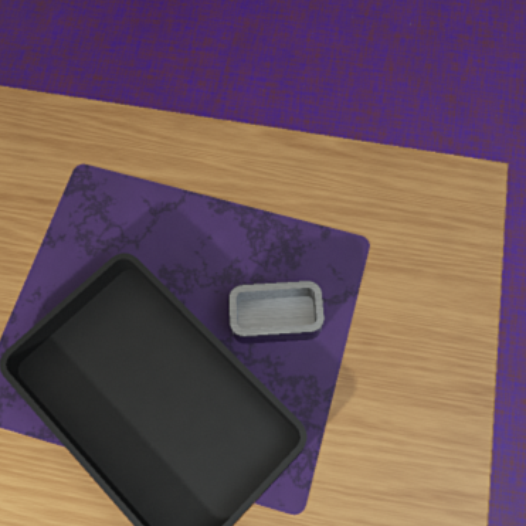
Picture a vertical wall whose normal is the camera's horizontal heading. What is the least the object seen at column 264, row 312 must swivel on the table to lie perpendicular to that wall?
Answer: 89°.
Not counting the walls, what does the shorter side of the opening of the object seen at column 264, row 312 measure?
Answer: 39 mm.
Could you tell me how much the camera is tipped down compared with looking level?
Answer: 71°.
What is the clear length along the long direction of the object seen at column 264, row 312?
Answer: 82 mm.
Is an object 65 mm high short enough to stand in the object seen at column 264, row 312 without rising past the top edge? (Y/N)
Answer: N.
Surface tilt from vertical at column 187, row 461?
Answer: 90°.
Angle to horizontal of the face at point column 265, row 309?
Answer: 0°.
